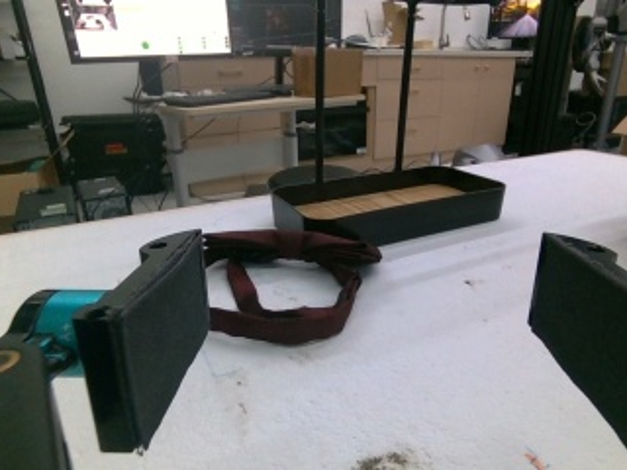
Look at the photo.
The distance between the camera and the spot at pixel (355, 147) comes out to 2.80 meters.
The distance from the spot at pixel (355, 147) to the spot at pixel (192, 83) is 1.07 meters.
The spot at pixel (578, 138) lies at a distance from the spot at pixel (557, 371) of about 3.20 meters.
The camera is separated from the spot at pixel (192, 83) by 2.38 meters.
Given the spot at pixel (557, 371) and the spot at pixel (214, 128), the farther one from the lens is the spot at pixel (214, 128).
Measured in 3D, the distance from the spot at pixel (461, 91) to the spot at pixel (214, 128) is 1.65 meters.
